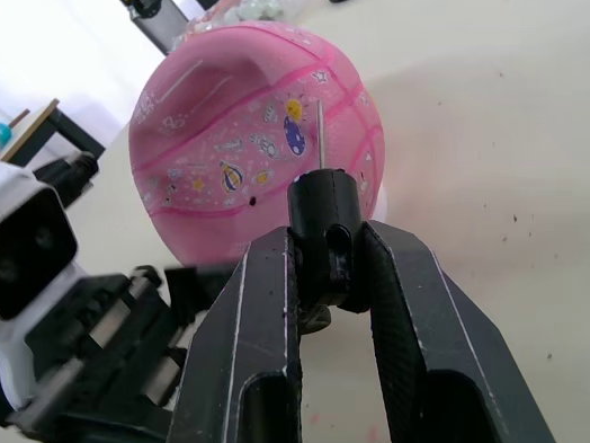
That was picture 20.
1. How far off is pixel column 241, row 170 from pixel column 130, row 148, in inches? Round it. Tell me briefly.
About 4 in apart.
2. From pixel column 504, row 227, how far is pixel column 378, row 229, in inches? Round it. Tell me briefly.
Just about 7 in.
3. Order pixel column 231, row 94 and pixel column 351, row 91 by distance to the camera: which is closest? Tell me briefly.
Going with pixel column 351, row 91.
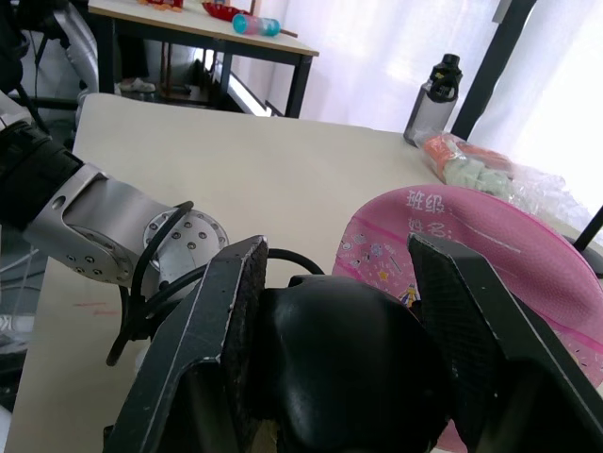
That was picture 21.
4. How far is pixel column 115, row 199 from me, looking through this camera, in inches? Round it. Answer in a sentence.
The depth is 9 in.
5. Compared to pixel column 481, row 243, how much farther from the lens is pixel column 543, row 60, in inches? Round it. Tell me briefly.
Looks like 23 in.
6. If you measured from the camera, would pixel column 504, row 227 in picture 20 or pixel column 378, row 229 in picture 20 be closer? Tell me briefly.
Should be pixel column 378, row 229 in picture 20.
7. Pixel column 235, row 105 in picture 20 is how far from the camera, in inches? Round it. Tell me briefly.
11 in from the camera.
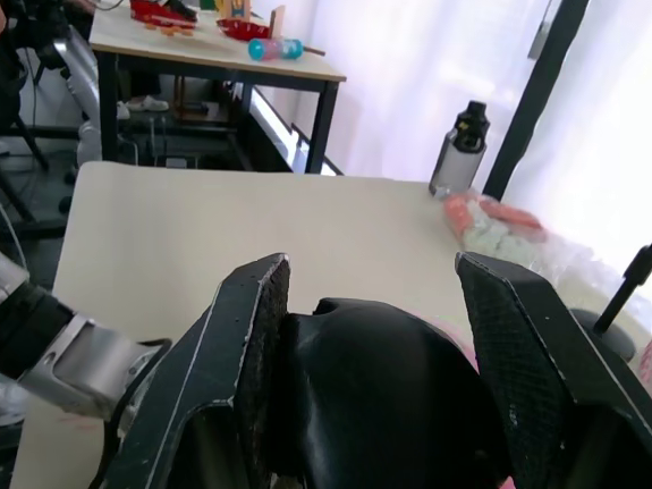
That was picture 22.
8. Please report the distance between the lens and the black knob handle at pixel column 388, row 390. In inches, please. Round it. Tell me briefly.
3 in or so.
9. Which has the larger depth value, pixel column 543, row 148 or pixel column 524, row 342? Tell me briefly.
Pixel column 543, row 148, I'd say.
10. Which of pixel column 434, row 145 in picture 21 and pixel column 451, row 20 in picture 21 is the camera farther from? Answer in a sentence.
Pixel column 451, row 20 in picture 21, it's more distant.
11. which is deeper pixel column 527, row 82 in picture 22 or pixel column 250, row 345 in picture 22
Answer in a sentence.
Pixel column 527, row 82 in picture 22 is further.
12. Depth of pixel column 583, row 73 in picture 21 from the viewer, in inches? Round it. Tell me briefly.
Looks like 29 in.
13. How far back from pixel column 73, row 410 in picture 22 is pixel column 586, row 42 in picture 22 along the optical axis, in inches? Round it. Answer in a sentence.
Pixel column 586, row 42 in picture 22 is 21 in farther back.
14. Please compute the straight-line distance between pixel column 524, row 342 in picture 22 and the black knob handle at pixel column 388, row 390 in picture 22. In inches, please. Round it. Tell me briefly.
Close to 1 in.
